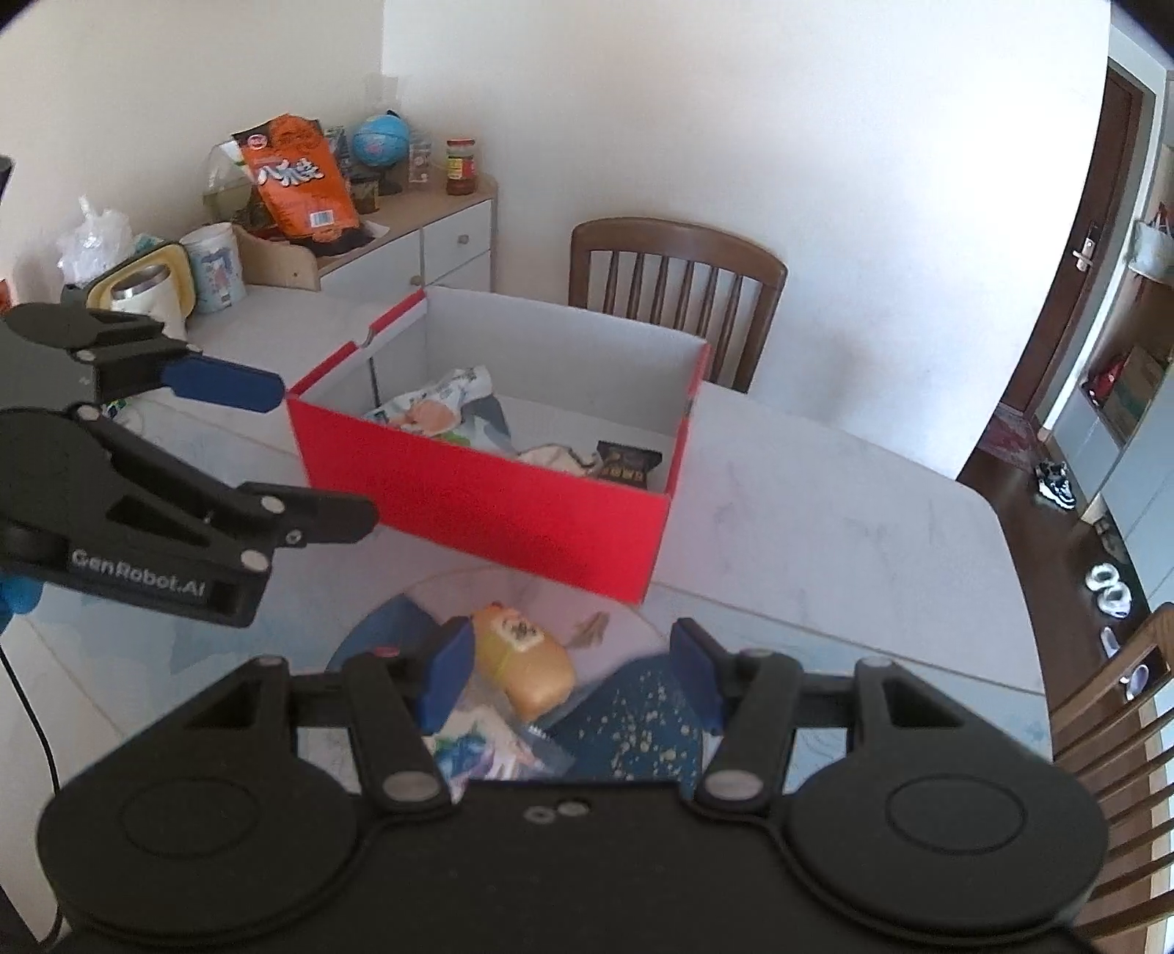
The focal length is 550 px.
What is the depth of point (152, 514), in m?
0.10
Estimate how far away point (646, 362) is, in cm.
47.0
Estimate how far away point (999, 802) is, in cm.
4.2
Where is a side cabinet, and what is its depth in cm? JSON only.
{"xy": [412, 235], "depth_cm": 90.1}
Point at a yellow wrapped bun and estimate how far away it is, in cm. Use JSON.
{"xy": [525, 660], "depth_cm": 29.1}
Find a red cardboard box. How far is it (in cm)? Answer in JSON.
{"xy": [469, 500], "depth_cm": 34.9}
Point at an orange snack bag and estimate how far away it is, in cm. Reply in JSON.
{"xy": [301, 180], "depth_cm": 64.6}
